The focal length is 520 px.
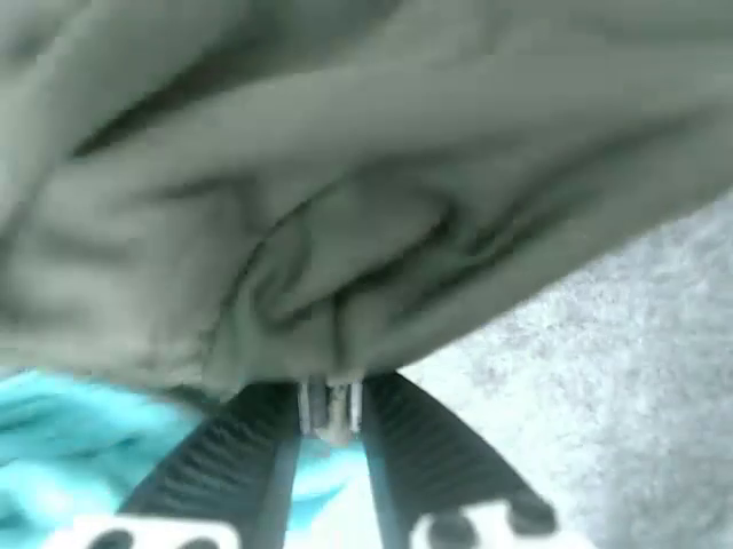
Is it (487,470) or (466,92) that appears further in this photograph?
(466,92)

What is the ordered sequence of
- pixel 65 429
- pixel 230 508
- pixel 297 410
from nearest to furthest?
1. pixel 230 508
2. pixel 297 410
3. pixel 65 429

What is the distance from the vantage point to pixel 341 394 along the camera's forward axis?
0.144 metres

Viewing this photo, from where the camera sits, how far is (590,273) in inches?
5.86

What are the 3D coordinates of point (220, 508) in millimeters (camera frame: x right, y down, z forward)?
(-26, 42, 94)

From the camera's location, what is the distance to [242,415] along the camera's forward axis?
0.400ft

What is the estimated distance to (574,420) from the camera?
0.168 m

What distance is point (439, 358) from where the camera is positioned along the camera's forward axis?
159mm

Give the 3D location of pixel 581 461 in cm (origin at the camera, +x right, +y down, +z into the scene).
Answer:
(7.2, 6.2, 17.3)

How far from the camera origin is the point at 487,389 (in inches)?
6.43

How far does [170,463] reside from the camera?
0.342 ft

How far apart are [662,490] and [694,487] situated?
11 millimetres

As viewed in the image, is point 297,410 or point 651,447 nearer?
point 297,410

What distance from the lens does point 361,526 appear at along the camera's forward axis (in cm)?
18.4

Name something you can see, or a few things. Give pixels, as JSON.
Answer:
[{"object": "olive-green shirt", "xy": [368, 206]}]

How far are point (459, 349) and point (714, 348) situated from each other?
0.258ft

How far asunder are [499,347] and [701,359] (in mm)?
64
